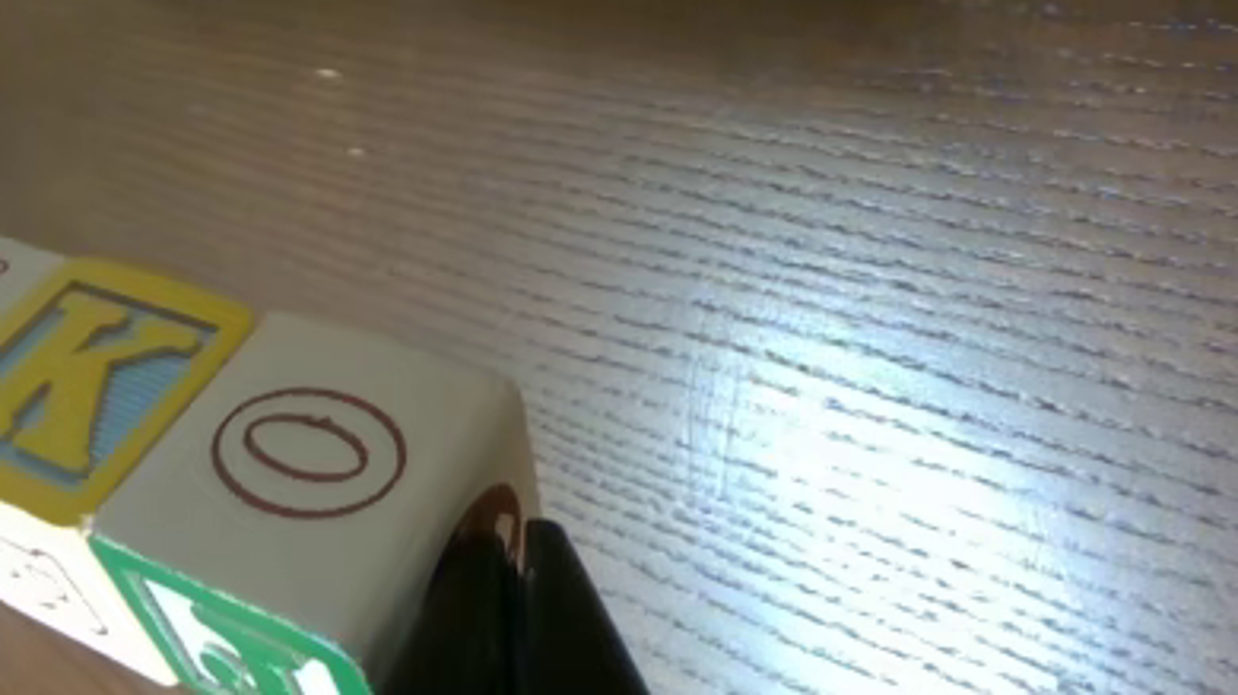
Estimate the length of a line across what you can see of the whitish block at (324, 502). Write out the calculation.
Actual size ≈ 4.1 cm
Endpoints: (179, 672), (449, 359)
Size in the image = √((449 - 179)² + (672 - 359)²) = 413 px
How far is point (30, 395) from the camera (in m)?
0.107
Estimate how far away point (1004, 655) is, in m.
0.163
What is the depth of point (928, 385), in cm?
16.1
